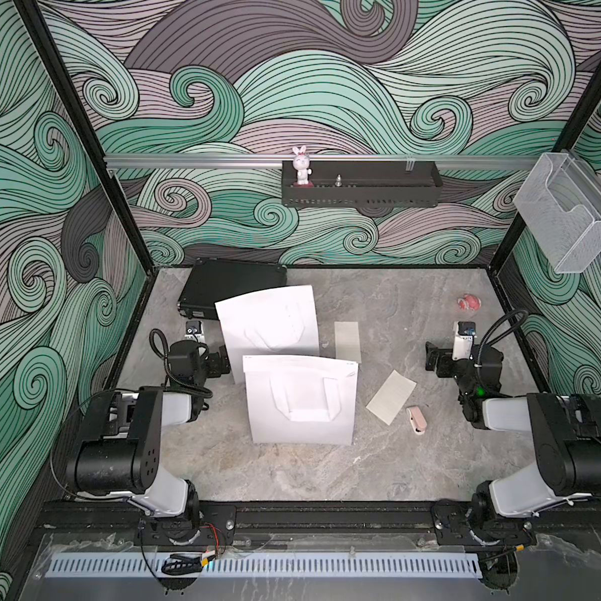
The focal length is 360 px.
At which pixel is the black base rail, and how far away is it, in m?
(579, 524), 0.756 m
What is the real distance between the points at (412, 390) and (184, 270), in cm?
81.7
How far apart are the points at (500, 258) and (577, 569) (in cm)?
84.9
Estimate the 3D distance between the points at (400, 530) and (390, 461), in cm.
13.4
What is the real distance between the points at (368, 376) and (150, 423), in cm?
62.4
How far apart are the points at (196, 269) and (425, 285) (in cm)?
74.2
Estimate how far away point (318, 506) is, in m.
0.78
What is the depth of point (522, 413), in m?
0.57
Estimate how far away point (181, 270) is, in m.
1.24
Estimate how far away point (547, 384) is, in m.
1.01
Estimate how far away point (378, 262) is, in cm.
127.1
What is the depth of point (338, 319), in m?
1.10
